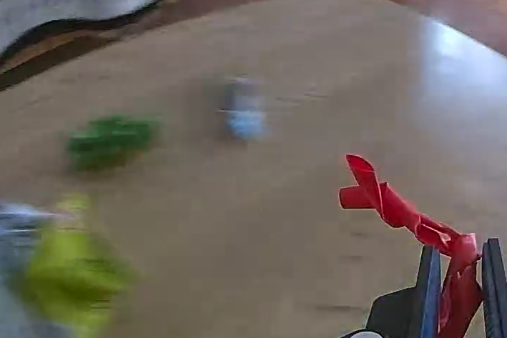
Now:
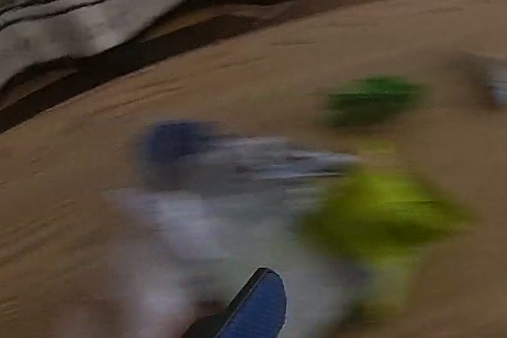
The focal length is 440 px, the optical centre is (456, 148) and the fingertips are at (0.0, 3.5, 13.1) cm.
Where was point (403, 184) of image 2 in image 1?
[82, 240]
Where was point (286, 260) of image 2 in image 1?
out of view
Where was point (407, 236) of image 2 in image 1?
[78, 294]
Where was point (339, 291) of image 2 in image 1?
out of view
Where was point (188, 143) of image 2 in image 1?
out of view
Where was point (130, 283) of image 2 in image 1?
out of view
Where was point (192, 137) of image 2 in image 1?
out of view
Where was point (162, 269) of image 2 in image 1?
out of view
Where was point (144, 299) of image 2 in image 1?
out of view
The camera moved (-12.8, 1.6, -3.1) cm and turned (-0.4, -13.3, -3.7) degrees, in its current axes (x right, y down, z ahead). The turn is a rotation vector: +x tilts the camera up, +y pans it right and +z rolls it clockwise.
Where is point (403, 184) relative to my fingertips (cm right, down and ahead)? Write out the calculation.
Match in image 1: (82, 240)
Lens distortion: too large to triangulate
Estimated depth ≈ 23.7 cm
Right of the camera = (x - centre x) · depth / focal length = (403 - 456) · 23.7 / 440 = -2.9 cm
Down from the camera = (y - centre y) · depth / focal length = (184 - 148) · 23.7 / 440 = 1.9 cm
Offset = (right, down, depth) - fingertips = (-2.9, 1.9, 23.7) - (0.0, 3.5, 13.1) = (-2.9, -1.6, 10.6) cm
Would the fingertips close on that exact spot? no
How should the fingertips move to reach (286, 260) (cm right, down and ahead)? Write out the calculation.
Match in image 1: out of view, so can't triangulate
Estimated depth ≈ 20.4 cm
Right of the camera ≈ -8.5 cm
Down from the camera ≈ 5.6 cm
Offset = (right, down, depth) - fingertips = (-8.5, 5.6, 20.4) - (0.0, 3.5, 13.1) = (-8.5, 2.1, 7.3) cm
Would the fingertips close on that exact spot? no
